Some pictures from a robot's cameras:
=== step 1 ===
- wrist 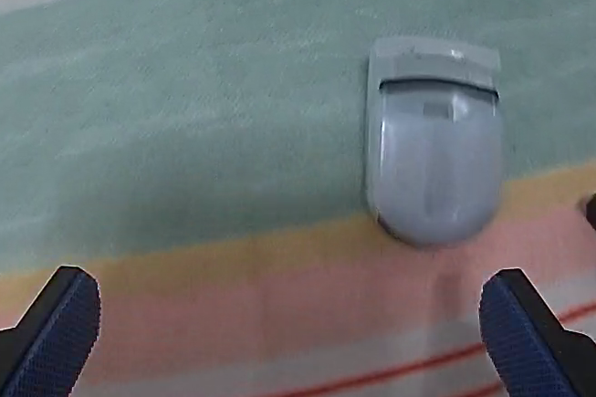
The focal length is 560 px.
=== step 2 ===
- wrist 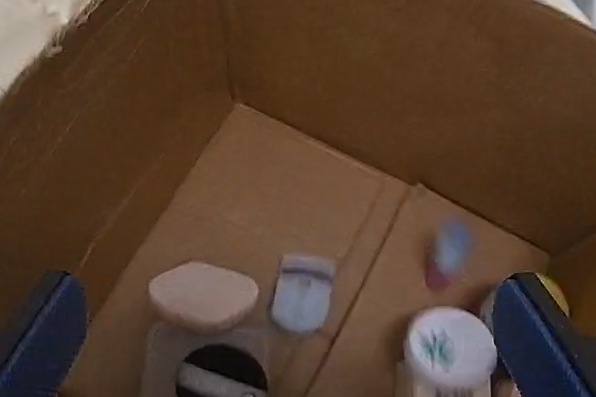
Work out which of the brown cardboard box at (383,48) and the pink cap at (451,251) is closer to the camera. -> the brown cardboard box
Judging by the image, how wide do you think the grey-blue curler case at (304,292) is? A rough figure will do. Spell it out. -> thirty-nine millimetres
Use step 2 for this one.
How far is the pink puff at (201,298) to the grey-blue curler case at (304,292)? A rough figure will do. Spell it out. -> seventy-three millimetres
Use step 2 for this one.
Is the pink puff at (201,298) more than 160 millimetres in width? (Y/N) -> N
